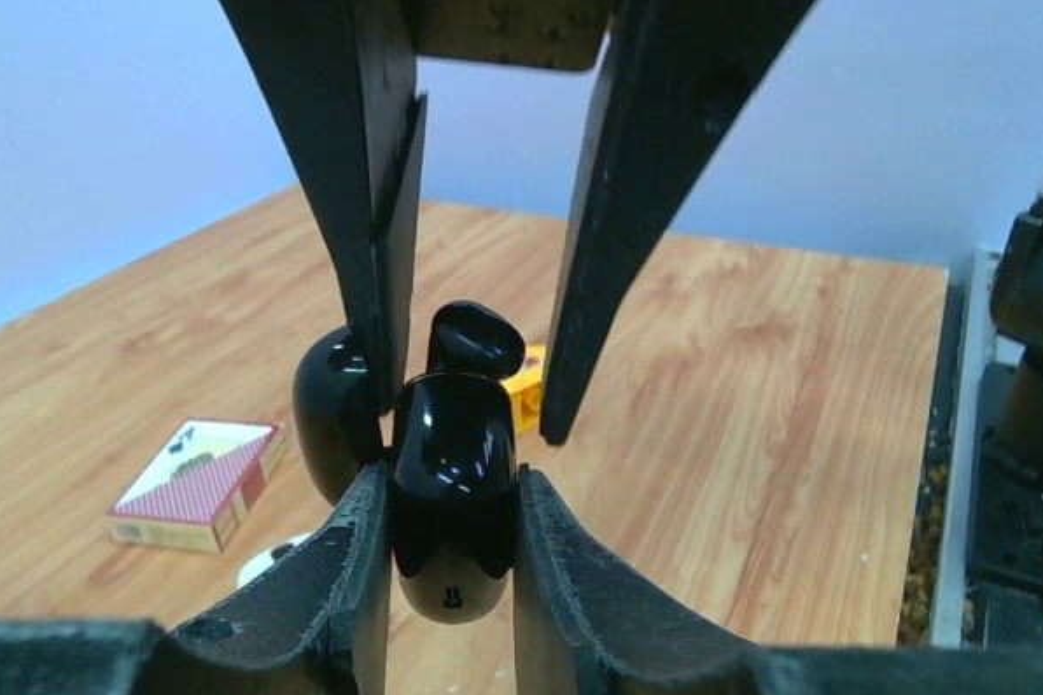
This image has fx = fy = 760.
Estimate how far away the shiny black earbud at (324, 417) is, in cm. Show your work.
Physical span ≈ 1.6 cm
Endpoints: (296, 422), (377, 409)
Apparent span = √((377 - 296)² + (422 - 409)²) = 82 px
Distance from the camera = focal length × physical span / apparent span = 760 × 1.6 / 82 = 14.8 cm
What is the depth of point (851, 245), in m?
0.682
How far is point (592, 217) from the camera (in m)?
0.121
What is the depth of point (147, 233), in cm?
78.3
